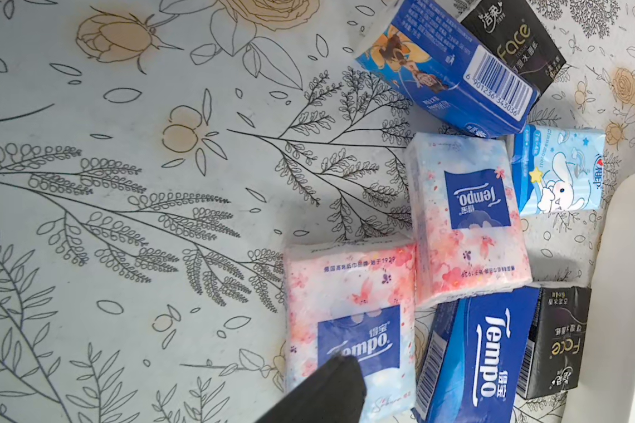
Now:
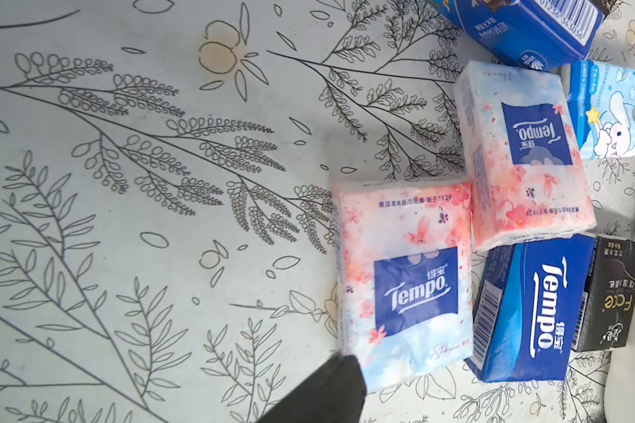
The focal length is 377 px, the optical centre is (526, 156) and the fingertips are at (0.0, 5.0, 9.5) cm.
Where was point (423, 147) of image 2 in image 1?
[375, 208]
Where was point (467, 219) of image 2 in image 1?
[410, 278]
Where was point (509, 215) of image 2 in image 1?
[445, 277]
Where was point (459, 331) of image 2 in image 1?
[400, 384]
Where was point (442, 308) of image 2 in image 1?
[384, 363]
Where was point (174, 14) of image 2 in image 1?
[141, 102]
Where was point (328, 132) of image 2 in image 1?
[282, 199]
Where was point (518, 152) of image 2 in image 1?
[457, 217]
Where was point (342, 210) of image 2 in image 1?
[289, 276]
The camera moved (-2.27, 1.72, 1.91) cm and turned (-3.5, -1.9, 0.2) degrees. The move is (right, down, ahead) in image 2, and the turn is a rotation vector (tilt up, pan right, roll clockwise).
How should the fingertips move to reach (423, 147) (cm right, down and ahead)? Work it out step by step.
Same point in image 1: (375, 208)
Lens distortion: small, but non-square pixels can throw off triangulation
Depth by eye ≈ 17.8 cm
Right of the camera = (x - centre x) × depth / focal length = (423 - 526) × 17.8 / 377 = -4.9 cm
Down from the camera = (y - centre y) × depth / focal length = (147 - 156) × 17.8 / 377 = -0.4 cm
Offset = (right, down, depth) - fingertips = (-4.9, -0.4, 17.8) - (0.0, 5.0, 9.5) = (-4.9, -5.4, 8.3) cm
Is that point where the fingertips would close? no
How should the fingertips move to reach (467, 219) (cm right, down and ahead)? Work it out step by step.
Same point in image 1: (410, 278)
Lens distortion: small
With the camera's turn undone = (410, 278) rotated by (3.5, 1.9, -0.2) degrees = (426, 252)
Shift in x = 426 - 467 = -41 px
Pixels from centre = 426 - 526 = -100 px
Depth = (focal length × move right - pixels from centre × move ahead) / shift = (377 × (-2.27) - (-100) × 1.91) / (-41) = (-855.79 - (-191)) / (-41) = -664.79 / (-41) = 16.2 cm
Right of the camera = (x - centre x) × depth / focal length = (467 - 526) × 16.2 / 377 = -2.5 cm
Down from the camera = (y - centre y) × depth / focal length = (219 - 156) × 16.2 / 377 = 2.7 cm
Offset = (right, down, depth) - fingertips = (-2.5, 2.7, 16.2) - (0.0, 5.0, 9.5) = (-2.5, -2.3, 6.7) cm
Is that point where the fingertips would close? no
